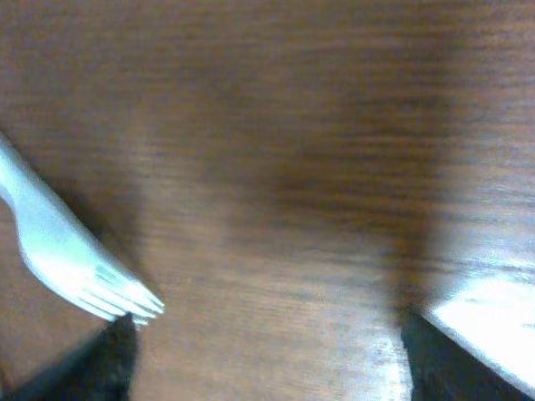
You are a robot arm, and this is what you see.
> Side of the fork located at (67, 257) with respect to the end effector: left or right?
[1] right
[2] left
2
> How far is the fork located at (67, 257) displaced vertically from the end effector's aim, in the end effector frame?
up by 0.7 cm
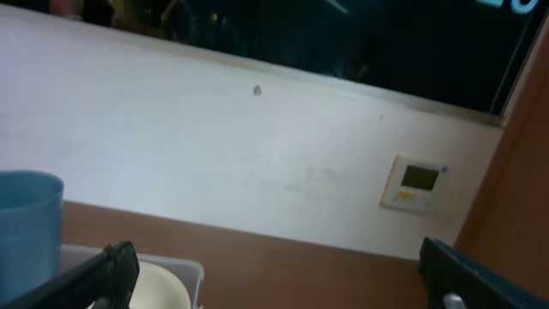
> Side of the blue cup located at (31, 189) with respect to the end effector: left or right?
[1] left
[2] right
1
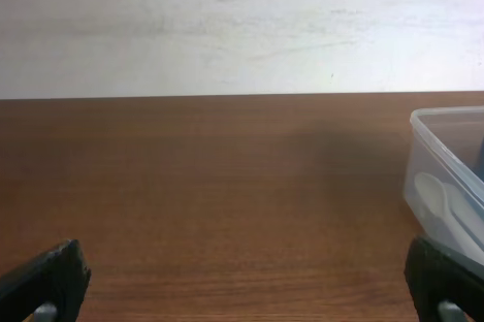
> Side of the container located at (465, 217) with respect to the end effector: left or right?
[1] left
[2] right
2
